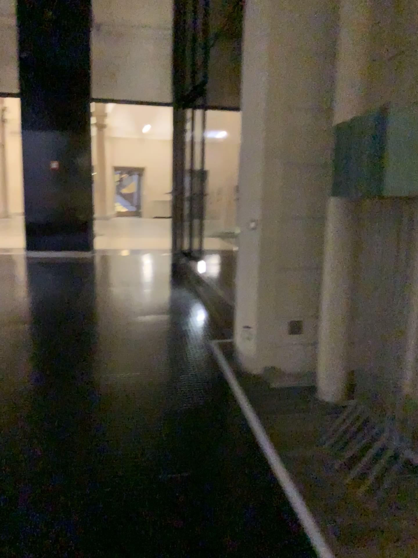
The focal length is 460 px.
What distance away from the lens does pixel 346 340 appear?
9.93 feet

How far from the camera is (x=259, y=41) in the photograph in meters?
3.40

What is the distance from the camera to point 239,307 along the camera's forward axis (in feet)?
12.4

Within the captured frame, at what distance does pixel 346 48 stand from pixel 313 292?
1.84m

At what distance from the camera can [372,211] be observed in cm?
292

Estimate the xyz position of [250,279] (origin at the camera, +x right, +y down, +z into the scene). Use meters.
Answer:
(0.33, 0.05, 3.65)

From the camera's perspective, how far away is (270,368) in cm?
371

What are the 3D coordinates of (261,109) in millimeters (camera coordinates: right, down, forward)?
(396, -1220, 3455)

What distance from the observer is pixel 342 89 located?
3465 millimetres

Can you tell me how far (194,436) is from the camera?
254 cm

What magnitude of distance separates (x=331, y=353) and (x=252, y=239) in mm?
1047

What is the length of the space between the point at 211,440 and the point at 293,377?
57.0 inches

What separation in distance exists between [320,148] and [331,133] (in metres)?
0.12

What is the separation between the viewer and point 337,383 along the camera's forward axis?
10.4 feet

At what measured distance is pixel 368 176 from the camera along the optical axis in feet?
7.32

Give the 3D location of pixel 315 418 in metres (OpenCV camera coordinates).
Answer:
(0.68, 0.93, 2.95)

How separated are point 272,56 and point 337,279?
1.73m

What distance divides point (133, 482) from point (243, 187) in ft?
7.52
